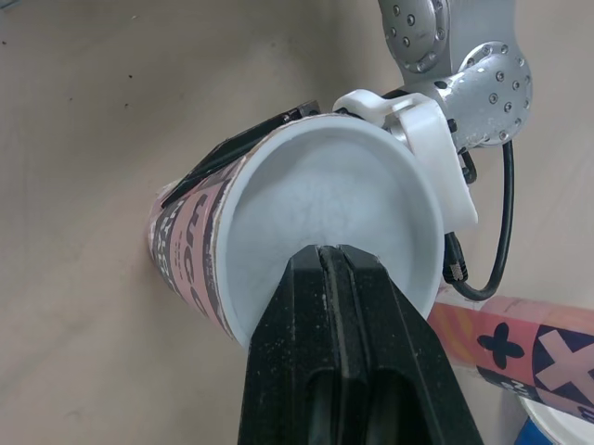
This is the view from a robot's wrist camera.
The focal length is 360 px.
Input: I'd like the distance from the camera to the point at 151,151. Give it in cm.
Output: 19.6
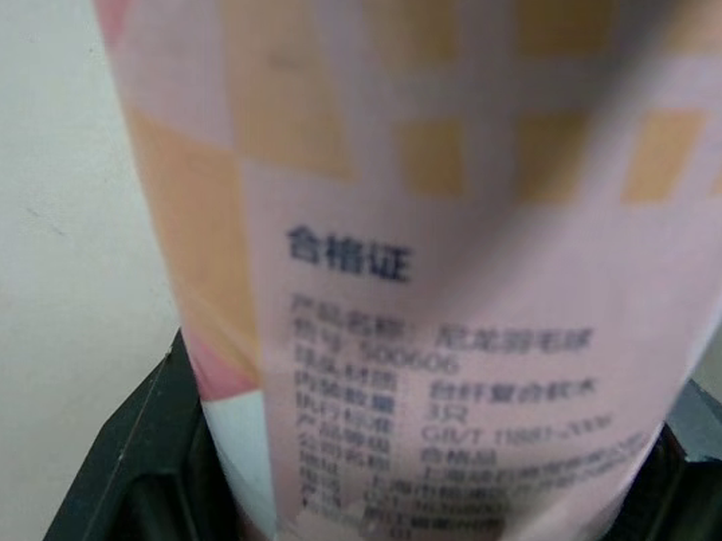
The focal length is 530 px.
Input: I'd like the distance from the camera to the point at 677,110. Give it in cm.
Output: 4.0
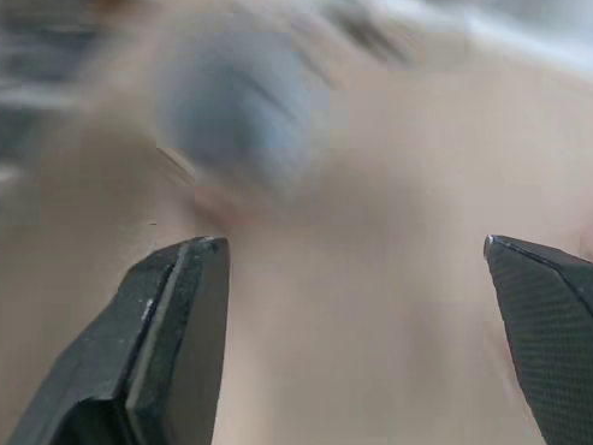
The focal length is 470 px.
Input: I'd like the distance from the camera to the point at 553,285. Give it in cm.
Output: 7.5
